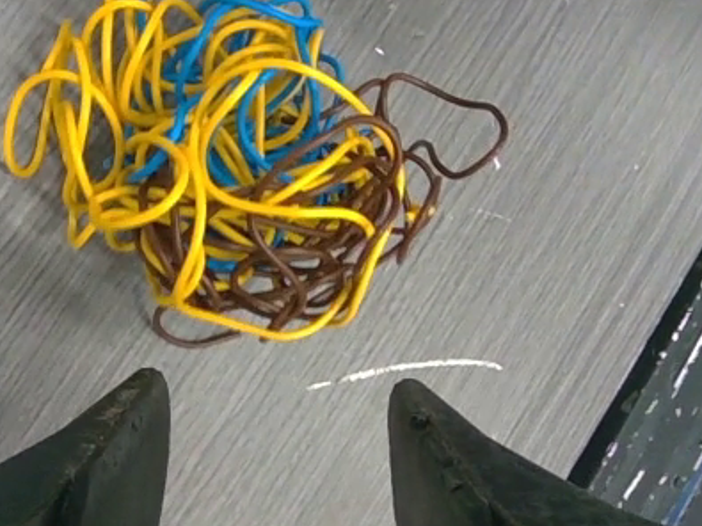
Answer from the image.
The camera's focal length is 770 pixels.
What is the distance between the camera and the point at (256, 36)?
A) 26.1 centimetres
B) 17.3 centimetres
B
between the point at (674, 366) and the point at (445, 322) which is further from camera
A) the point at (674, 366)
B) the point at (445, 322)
A
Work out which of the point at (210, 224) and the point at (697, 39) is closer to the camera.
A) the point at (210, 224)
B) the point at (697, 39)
A
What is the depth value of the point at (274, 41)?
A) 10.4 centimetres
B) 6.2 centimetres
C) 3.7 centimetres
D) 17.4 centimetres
D
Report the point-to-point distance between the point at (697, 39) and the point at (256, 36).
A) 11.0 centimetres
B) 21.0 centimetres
B
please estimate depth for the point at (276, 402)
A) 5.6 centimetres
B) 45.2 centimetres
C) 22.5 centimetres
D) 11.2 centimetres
C
